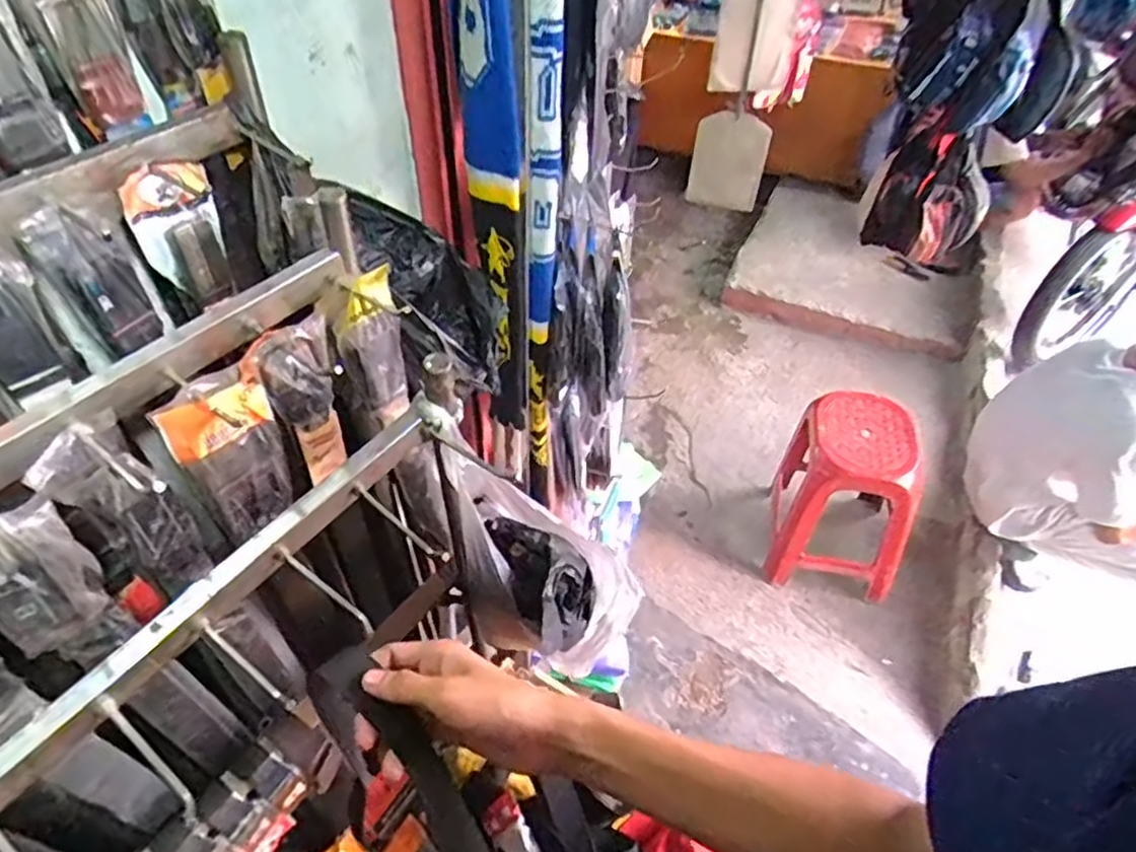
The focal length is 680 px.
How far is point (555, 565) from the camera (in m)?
0.632
